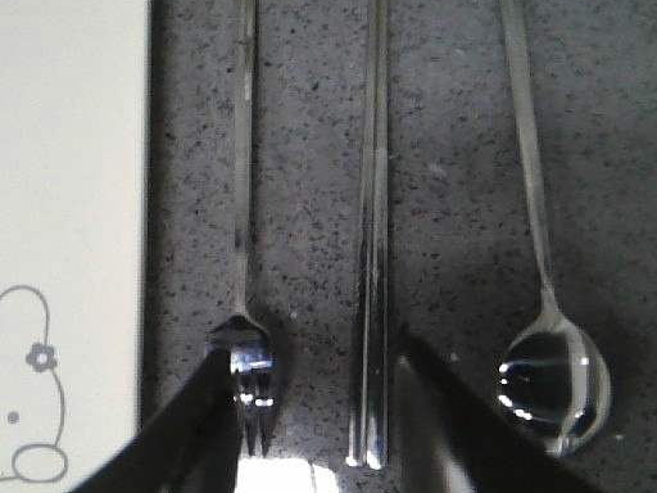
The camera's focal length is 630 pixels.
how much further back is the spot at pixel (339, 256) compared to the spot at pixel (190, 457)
about 6 inches
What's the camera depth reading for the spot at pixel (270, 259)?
about 9 inches
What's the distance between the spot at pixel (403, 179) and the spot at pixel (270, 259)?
about 2 inches
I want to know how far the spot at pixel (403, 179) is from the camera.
about 10 inches
